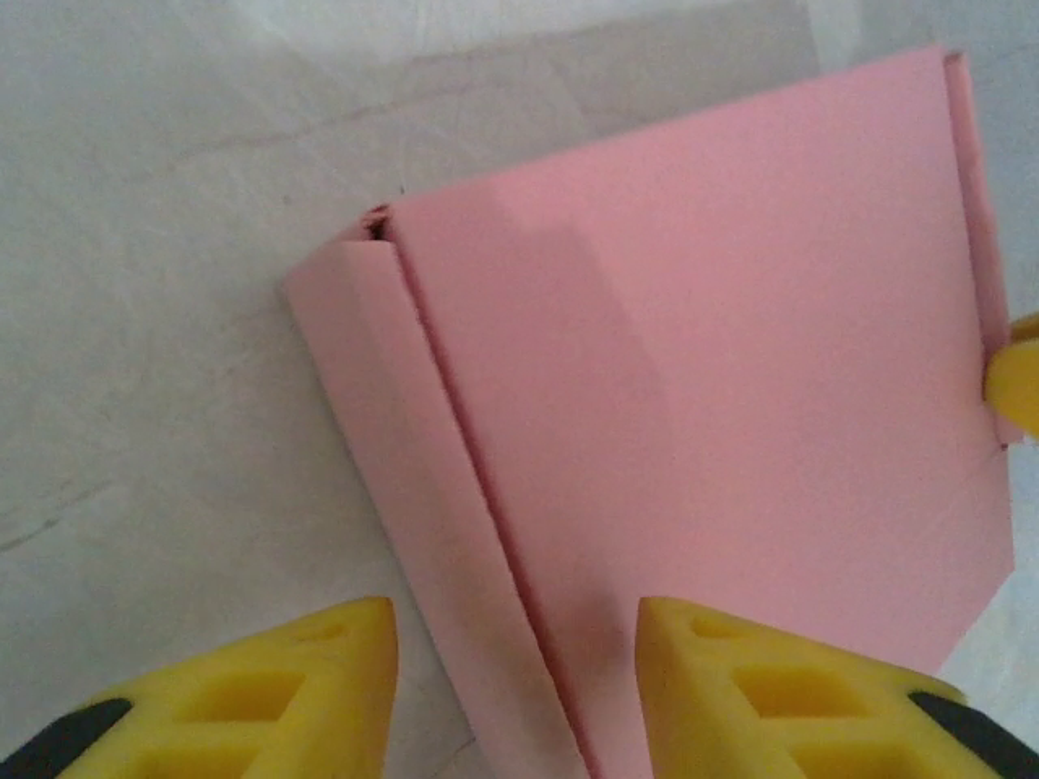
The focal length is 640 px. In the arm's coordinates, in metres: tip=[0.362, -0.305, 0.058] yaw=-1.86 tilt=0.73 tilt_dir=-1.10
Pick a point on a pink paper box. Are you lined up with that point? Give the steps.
Pink paper box: at (669, 357)
Where the gripper would land if lowered straight down: (515, 632)
Gap right in the picture ≈ 0.026 m
Gap up in the picture ≈ 0.040 m
Picture right, in the arm's axes = (cos(yaw), sin(yaw)) = (cos(-1.86), sin(-1.86)) = (-0.285, -0.958)
Picture up, in the arm's axes = (-sin(yaw), cos(yaw)) = (0.958, -0.285)
Move = gap right * picture right + gap up * picture up = 0.026 * (-0.285, -0.958) + 0.040 * (0.958, -0.285) = (0.031, -0.036) m
Target = tip + move = (0.362, -0.305) + (0.031, -0.036) = (0.393, -0.341) m
Length of the move = sqrt(0.031^2 + (-0.036)^2) = 0.048 m
Lined up (within 0.02 m)? 0.048 >= 0.02, so no
